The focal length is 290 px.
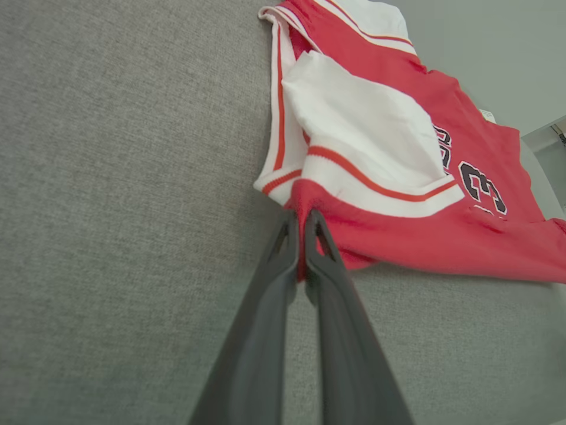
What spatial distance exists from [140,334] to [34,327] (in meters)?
0.035

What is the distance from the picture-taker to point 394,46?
281 millimetres

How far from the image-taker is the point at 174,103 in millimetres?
144

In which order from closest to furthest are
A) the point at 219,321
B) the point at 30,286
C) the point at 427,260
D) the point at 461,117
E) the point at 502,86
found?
1. the point at 30,286
2. the point at 219,321
3. the point at 427,260
4. the point at 461,117
5. the point at 502,86

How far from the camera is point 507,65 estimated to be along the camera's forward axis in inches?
30.26

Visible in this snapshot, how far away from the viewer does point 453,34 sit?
0.703 meters

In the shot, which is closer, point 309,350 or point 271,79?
point 309,350

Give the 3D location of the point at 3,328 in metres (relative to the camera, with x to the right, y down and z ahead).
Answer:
(-0.094, 0.039, 0.096)

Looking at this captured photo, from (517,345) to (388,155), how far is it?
9.29 inches

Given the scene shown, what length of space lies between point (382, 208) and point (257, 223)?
0.065 m

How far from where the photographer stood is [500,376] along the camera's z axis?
23.6 centimetres

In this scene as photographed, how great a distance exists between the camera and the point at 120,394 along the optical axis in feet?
0.357

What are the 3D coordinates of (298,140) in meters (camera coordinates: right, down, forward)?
(0.009, -0.041, 0.165)

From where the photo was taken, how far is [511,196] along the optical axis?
324 millimetres

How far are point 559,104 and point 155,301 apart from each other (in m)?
1.290

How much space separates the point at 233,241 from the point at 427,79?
11.04 inches

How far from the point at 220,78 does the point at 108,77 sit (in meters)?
0.056

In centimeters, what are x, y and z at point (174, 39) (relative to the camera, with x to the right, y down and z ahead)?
(-5.9, -9.4, 15.4)

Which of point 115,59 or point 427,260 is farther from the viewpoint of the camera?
point 427,260

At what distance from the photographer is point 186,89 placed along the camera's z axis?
0.149 m

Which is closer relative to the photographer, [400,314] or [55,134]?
[55,134]

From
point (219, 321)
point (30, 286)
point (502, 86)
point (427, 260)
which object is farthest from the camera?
point (502, 86)

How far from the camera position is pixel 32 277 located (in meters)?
0.102
